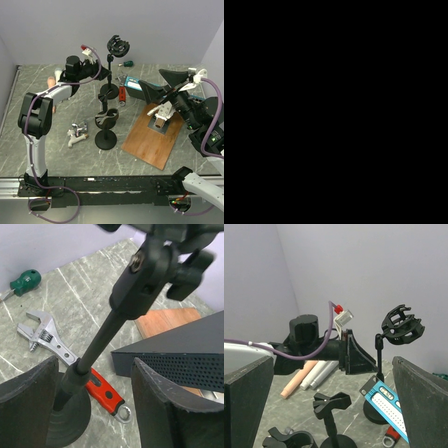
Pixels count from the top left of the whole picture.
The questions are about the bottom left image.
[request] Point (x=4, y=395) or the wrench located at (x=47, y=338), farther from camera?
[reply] the wrench located at (x=47, y=338)
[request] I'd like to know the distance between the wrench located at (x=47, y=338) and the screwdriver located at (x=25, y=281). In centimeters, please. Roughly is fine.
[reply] 12 cm
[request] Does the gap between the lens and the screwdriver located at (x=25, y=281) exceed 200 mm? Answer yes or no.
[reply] yes
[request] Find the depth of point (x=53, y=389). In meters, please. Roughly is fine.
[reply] 0.13 m
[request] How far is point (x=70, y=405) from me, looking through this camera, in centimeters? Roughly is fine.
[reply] 29 cm
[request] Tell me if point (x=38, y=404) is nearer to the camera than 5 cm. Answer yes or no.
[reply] no
